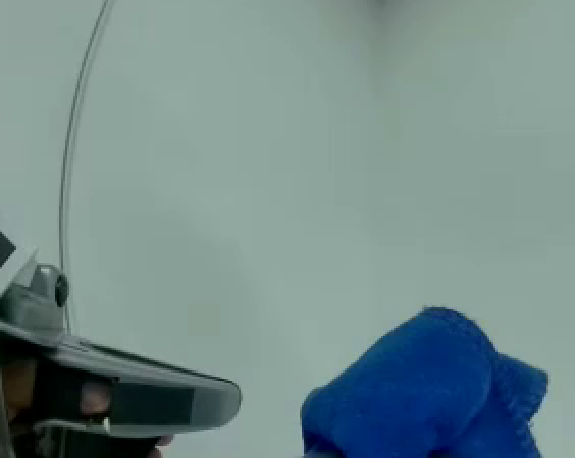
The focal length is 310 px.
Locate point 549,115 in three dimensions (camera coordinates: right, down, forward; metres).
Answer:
(0.516, -0.275, 0.493)

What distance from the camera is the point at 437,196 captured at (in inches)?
27.84

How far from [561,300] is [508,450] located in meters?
0.527

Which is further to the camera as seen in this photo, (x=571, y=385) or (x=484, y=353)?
(x=571, y=385)

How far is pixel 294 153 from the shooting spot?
0.824 metres

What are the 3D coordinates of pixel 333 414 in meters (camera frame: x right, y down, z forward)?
(0.012, 0.059, 0.088)

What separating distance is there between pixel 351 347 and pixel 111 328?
0.572 metres

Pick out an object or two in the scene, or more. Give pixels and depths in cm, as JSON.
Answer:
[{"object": "cloth", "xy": [414, 414], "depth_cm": 7.7}]

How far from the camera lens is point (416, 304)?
686 millimetres

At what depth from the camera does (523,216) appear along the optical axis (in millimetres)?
503

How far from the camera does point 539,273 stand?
446 mm

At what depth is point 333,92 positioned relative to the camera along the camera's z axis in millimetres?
927

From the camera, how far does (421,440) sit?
2.88 inches

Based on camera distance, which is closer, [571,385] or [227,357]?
[571,385]

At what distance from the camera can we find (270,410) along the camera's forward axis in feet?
2.147

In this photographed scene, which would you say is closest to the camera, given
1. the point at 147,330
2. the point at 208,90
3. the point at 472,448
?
the point at 472,448

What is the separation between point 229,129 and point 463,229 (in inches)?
23.03

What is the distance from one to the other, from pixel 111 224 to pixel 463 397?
646mm
